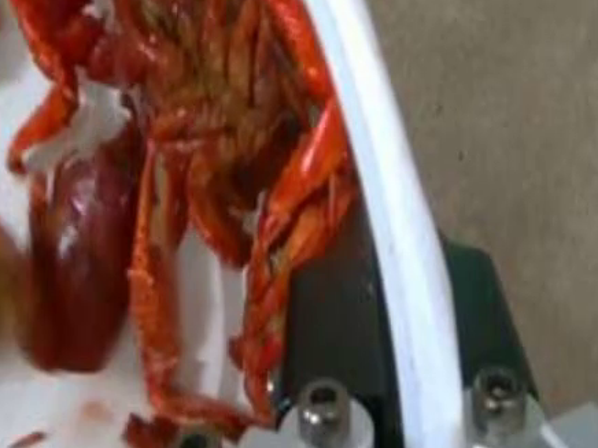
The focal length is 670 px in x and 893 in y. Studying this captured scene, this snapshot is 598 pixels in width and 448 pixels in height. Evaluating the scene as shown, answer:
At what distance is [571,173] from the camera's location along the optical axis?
0.70 metres

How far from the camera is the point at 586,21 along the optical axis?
0.69 metres

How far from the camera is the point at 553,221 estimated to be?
0.72 metres

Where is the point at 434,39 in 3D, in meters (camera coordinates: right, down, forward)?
(0.154, -0.158, 0.749)

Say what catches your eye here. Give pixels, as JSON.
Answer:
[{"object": "container wall", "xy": [357, 52]}]

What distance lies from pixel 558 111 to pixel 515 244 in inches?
4.67

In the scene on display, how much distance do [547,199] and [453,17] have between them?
184mm

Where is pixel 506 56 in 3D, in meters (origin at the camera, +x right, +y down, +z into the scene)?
(0.229, -0.138, 0.721)

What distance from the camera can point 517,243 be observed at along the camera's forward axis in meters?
0.74

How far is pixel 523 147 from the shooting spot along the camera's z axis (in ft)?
2.37

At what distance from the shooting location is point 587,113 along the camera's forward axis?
2.273 feet

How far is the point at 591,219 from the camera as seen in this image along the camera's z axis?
702mm

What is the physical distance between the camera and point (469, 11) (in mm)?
731
